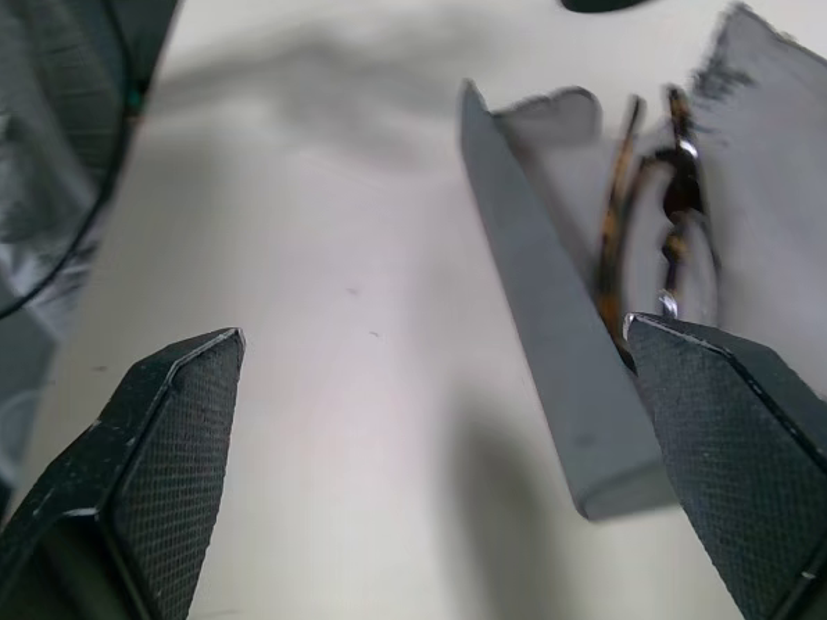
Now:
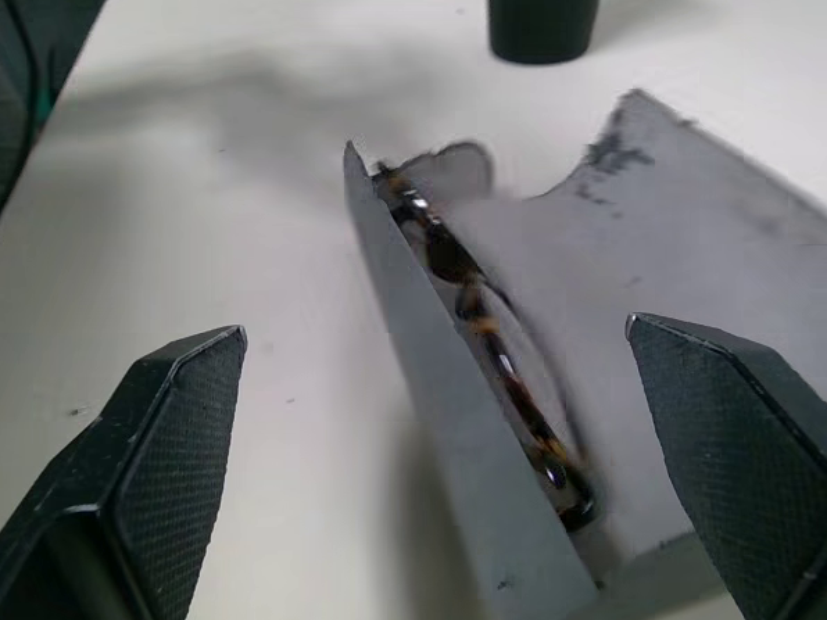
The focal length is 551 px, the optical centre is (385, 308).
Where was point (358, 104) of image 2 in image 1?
[425, 66]
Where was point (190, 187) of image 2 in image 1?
[273, 155]
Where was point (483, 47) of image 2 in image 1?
out of view
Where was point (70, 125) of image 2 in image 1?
[163, 106]
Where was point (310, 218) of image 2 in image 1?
[382, 176]
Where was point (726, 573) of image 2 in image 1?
on the gripper
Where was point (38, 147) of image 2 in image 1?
[138, 128]
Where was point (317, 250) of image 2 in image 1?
[389, 204]
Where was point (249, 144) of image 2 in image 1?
[323, 112]
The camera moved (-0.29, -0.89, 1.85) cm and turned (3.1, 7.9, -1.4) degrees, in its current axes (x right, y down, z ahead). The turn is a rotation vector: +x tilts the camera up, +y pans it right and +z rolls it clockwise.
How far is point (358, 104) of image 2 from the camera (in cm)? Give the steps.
Same point in image 1: (425, 66)
Lens distortion: small
With the camera's turn undone = (425, 66) rotated by (-3.1, -7.9, 1.4) degrees = (354, 101)
Disparity in x = 354 − 358 = -4 px, too small to triangulate
Depth ≈ 29.7 cm
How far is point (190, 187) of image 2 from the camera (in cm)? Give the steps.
Same point in image 1: (273, 155)
Lens distortion: small
With the camera's turn undone = (273, 155) rotated by (-3.1, -7.9, 1.4) degrees = (197, 178)
Disparity in y = 178 − 187 = -9 px, too small to triangulate
Depth ≈ 25.3 cm
